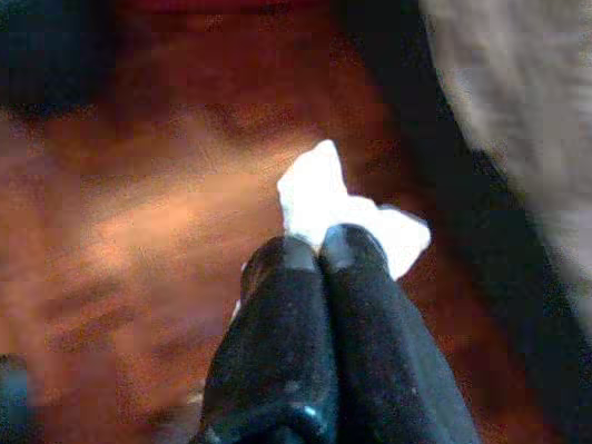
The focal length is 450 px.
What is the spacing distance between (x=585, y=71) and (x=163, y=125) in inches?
23.19

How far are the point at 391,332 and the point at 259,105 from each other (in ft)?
2.341

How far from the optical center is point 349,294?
0.067 metres

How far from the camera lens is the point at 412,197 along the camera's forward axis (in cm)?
72.7

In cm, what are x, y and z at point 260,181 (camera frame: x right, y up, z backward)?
(-5.5, 6.1, -69.9)

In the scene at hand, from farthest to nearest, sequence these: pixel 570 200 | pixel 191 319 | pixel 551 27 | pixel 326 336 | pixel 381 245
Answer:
1. pixel 191 319
2. pixel 570 200
3. pixel 551 27
4. pixel 381 245
5. pixel 326 336

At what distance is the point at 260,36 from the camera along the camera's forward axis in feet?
2.487

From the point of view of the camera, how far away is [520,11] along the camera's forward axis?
375 mm

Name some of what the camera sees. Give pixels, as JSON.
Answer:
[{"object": "white crumpled tissue", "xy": [343, 204]}]

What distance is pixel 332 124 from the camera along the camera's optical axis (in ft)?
2.425

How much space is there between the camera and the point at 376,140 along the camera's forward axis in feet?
2.422

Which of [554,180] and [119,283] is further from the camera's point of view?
[119,283]

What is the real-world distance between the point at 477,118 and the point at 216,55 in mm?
459

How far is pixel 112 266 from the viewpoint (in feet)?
2.123

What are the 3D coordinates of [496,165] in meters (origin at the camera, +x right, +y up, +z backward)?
(0.220, 0.062, -0.494)

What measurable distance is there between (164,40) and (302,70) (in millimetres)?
242

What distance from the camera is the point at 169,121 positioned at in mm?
736

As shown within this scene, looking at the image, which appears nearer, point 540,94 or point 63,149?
point 540,94
